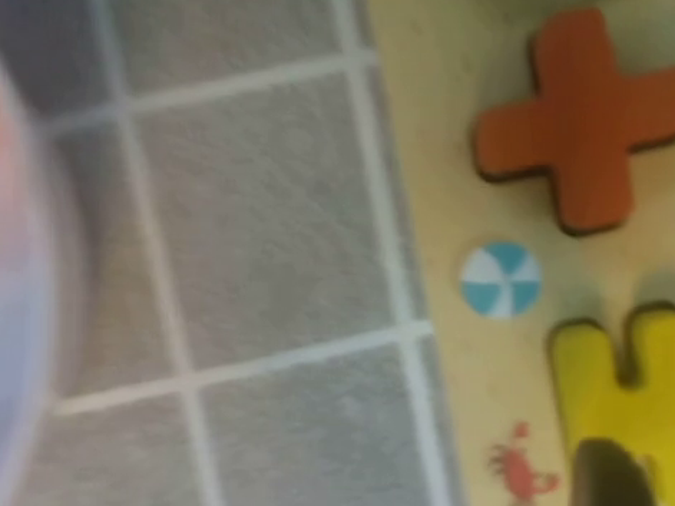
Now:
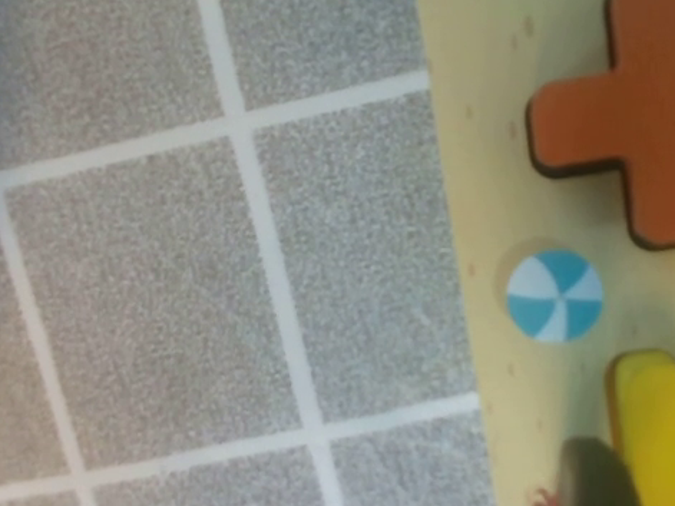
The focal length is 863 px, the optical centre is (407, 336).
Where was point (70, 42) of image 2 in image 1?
out of view
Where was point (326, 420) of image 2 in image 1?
[416, 318]
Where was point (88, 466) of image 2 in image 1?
[195, 368]
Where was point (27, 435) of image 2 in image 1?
[138, 338]
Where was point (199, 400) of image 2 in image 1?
[303, 306]
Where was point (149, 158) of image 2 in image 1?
[273, 88]
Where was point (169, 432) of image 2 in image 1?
[273, 334]
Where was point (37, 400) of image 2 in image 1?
[151, 305]
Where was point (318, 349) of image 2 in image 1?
[412, 259]
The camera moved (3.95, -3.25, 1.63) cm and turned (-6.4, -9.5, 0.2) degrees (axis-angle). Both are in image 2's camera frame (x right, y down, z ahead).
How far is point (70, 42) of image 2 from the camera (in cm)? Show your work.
Match in image 1: out of view, so can't triangulate
Depth ≈ 12.9 cm
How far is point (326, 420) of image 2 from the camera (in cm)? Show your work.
Match in image 1: (416, 318)
Lens distortion: small
With the camera's turn undone = (416, 318) rotated by (6.4, 9.5, -0.2) degrees = (561, 219)
Parallax in x = 561 − 326 = 235 px
Pixels from centre = 561 − 407 = 154 px
Depth = (focal length × move right − pixels from centre × move ahead) / parallax = (863 × 3.95 − 154 × 1.63) / 235 = (3408.85 − 251.02) / 235 = 3157.83 / 235 = 13.4 cm
